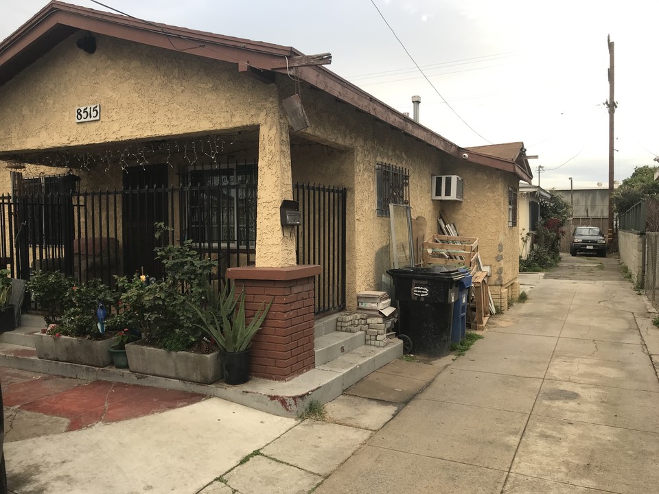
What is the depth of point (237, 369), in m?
4.926
